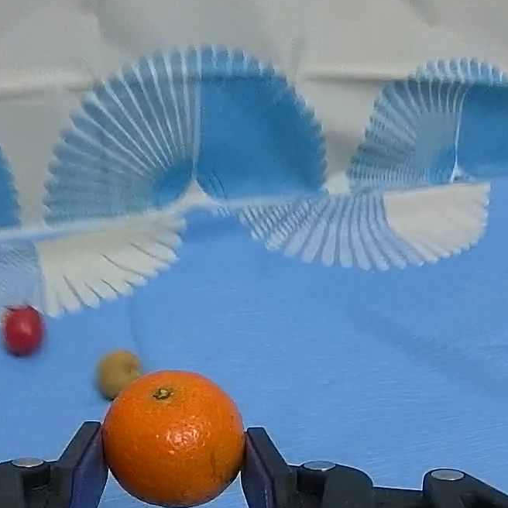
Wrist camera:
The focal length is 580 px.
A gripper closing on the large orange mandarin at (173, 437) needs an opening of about 3.3 centimetres.
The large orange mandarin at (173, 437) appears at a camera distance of 12.4 centimetres.
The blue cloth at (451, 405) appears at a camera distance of 30.2 centimetres.
